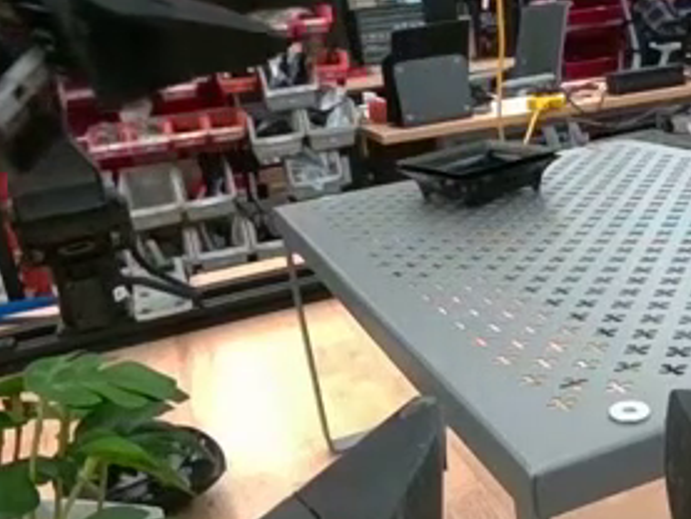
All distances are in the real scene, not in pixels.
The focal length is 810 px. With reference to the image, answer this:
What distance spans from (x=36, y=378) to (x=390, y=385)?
0.30 meters

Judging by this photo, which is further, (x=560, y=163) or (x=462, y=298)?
(x=560, y=163)

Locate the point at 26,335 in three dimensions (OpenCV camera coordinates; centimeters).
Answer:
(-27.6, 6.8, 76.0)

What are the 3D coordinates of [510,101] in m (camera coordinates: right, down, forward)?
(0.514, -0.489, 2.474)

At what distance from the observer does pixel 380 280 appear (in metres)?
0.31

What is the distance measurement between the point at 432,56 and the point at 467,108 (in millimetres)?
182

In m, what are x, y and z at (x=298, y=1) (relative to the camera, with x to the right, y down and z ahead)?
(-0.018, -0.105, 0.340)

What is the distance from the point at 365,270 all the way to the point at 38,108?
141mm

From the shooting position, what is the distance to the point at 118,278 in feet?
2.47

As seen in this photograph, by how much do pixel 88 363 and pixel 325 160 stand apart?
202.0cm

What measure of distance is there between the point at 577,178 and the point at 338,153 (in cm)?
195.2

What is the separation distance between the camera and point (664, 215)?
1.077 ft

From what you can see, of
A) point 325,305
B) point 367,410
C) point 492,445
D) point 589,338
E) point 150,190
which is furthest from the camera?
point 150,190

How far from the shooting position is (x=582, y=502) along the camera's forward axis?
17.2cm

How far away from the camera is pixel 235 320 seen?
756 millimetres

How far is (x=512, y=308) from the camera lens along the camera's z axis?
0.26m

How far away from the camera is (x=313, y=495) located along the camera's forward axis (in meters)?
0.08

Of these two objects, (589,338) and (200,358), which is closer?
(589,338)

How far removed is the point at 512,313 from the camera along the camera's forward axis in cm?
25.3

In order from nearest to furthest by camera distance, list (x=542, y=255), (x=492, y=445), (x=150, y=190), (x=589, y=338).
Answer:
1. (x=492, y=445)
2. (x=589, y=338)
3. (x=542, y=255)
4. (x=150, y=190)

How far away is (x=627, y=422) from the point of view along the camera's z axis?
0.18 metres

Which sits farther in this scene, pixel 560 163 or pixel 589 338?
pixel 560 163

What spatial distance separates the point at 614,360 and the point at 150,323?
1.927 ft
